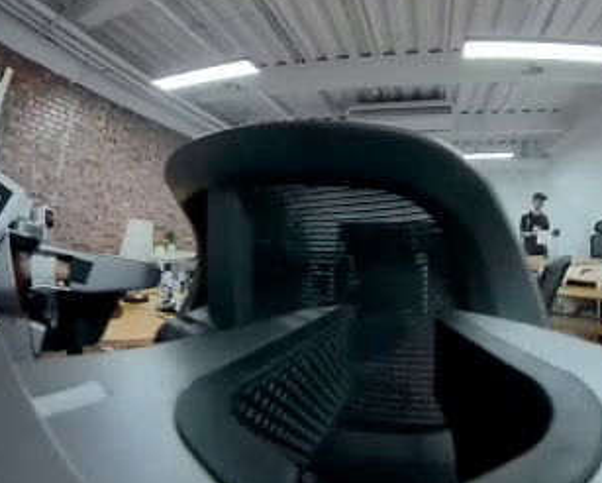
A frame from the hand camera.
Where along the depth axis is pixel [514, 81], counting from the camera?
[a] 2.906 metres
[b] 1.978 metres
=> b
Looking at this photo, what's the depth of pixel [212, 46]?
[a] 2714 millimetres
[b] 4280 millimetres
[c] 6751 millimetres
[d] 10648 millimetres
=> a
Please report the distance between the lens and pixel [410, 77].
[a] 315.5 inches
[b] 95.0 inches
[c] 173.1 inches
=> b
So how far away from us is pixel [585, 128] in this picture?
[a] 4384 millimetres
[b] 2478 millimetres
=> b
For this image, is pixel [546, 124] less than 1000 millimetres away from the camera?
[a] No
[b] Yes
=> a
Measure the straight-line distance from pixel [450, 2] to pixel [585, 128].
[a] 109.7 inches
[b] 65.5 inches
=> a
